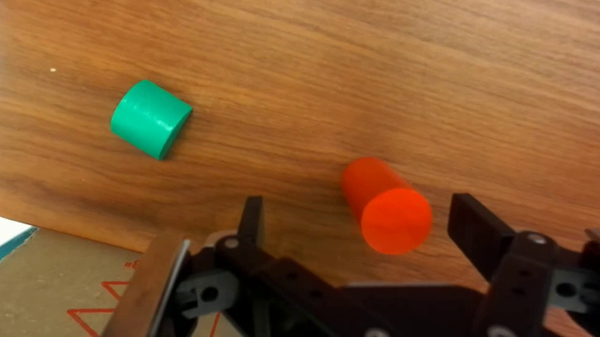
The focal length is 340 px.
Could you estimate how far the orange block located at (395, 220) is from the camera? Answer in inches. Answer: about 5.9 in
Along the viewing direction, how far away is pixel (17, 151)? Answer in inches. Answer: about 8.1 in
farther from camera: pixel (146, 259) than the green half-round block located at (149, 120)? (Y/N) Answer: N
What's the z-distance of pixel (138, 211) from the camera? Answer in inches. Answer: about 8.5 in
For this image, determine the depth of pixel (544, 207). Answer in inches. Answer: about 8.3 in
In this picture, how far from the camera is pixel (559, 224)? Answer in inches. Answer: about 8.4 in
